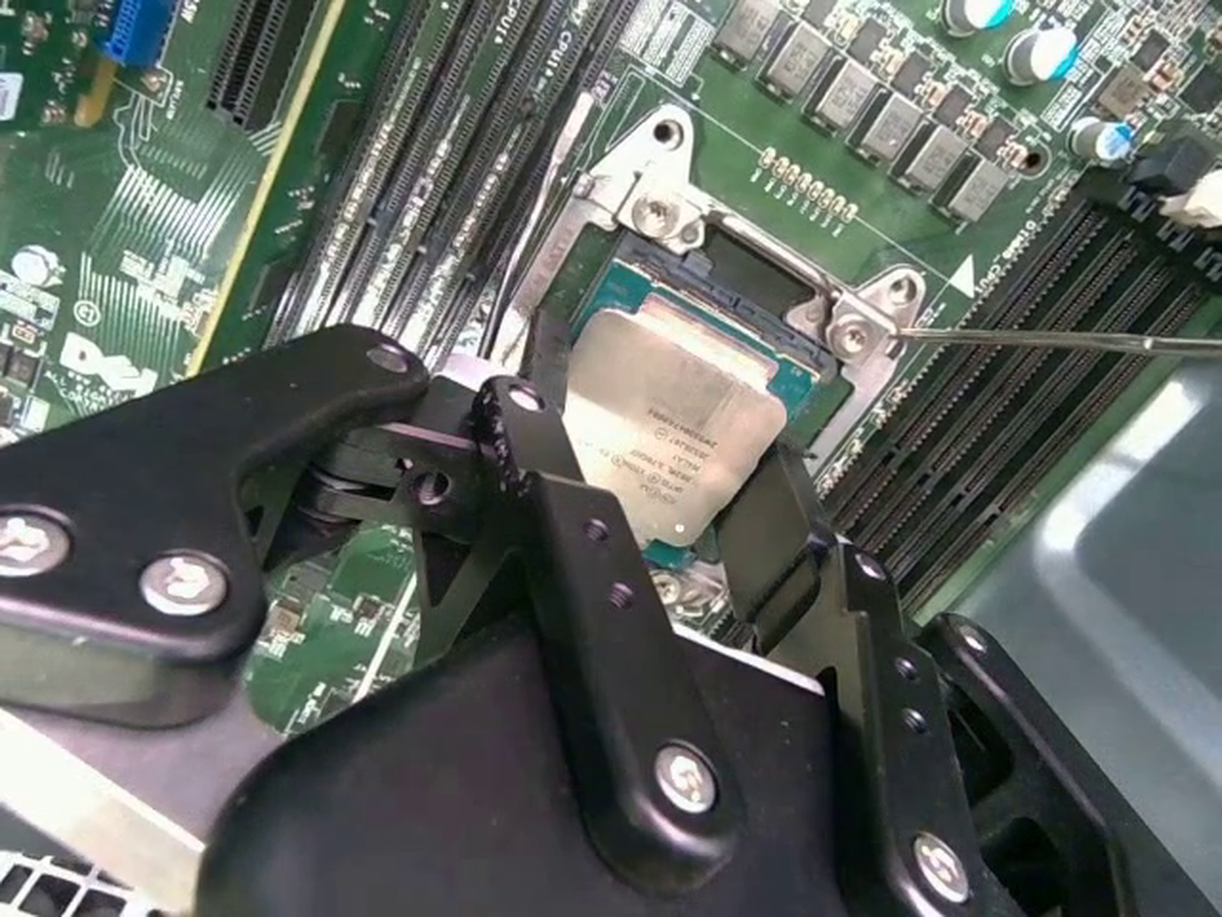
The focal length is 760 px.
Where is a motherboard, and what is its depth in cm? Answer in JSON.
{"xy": [739, 190], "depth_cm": 14.4}
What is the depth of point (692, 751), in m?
0.06
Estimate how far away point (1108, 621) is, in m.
0.15
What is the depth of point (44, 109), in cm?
11.7
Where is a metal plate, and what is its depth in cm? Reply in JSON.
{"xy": [673, 415], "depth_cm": 14.2}
